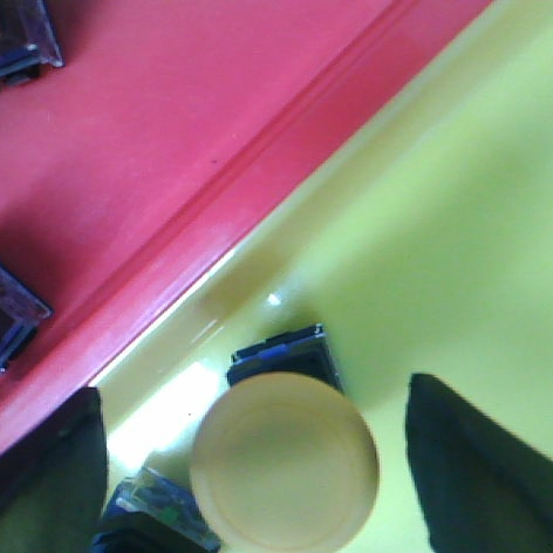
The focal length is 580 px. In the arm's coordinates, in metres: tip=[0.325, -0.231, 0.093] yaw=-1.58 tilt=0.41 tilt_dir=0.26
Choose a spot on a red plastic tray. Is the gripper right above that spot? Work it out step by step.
Red plastic tray: pixel (108, 176)
Where the gripper would land: (265, 424)
Gap right in the image ≈ -0.060 m
Gap up in the image ≈ 0.066 m
Image right, in the arm's axes = (cos(yaw), sin(yaw)) = (cos(-1.58), sin(-1.58)) = (-0.009, -1.000)
Image up, in the arm's axes = (-sin(yaw), cos(yaw)) = (1.000, -0.009)
Move = gap right · image right + gap up · image up = -0.060 · (-0.009, -1.000) + 0.066 · (1.000, -0.009) = (0.067, 0.059) m
Target = tip + move = (0.325, -0.231) + (0.067, 0.059) = (0.392, -0.172) m
Length of the move = √(0.067² + 0.059²) = 0.089 m
Lined up (within 0.02 m)? 0.089 ≥ 0.02, so no
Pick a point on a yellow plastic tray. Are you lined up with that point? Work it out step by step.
Yellow plastic tray: pixel (455, 246)
Where the gripper would land: (265, 424)
Gap right in the image ≈ 0.054 m
Gap up in the image ≈ 0.039 m
Image right, in the arm's axes = (cos(yaw), sin(yaw)) = (cos(-1.58), sin(-1.58)) = (-0.009, -1.000)
Image up, in the arm's axes = (-sin(yaw), cos(yaw)) = (1.000, -0.009)
Move = gap right · image right + gap up · image up = 0.054 · (-0.009, -1.000) + 0.039 · (1.000, -0.009) = (0.039, -0.054) m
Target = tip + move = (0.325, -0.231) + (0.039, -0.054) = (0.364, -0.285) m
Length of the move = √(0.039² + (-0.054)²) = 0.067 m
Lined up (within 0.02 m)? 0.067 ≥ 0.02, so no
